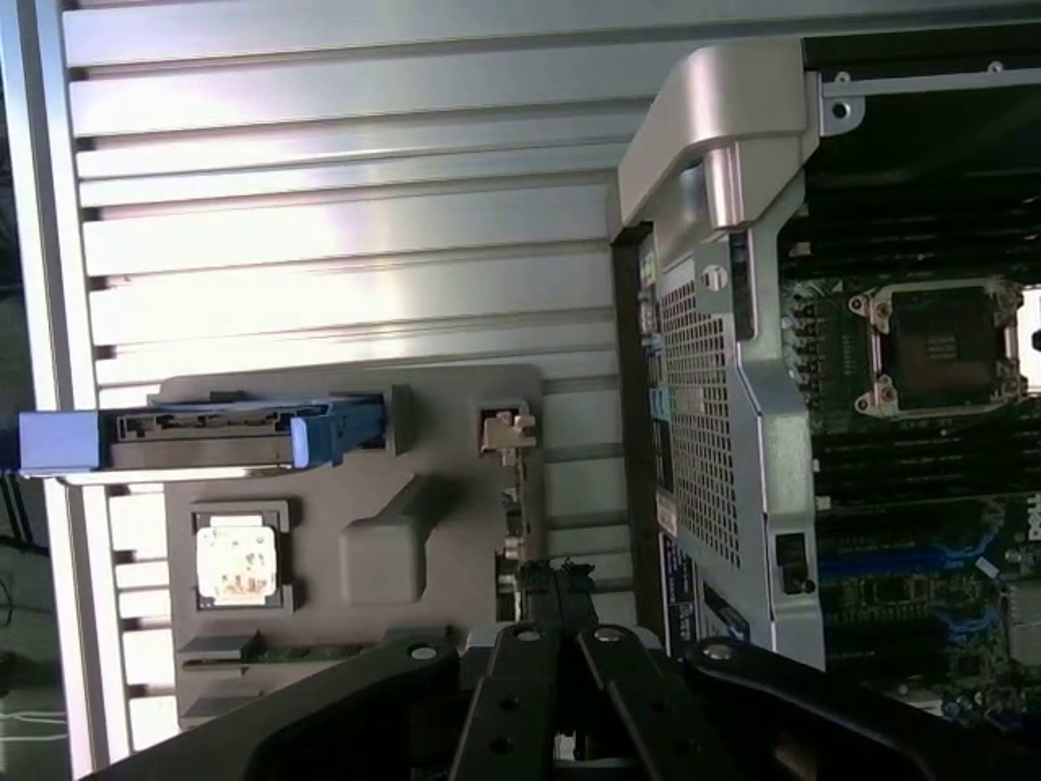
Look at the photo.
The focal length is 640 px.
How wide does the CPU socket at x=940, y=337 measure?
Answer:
about 82 millimeters
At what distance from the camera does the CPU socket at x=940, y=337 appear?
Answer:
about 353 millimeters
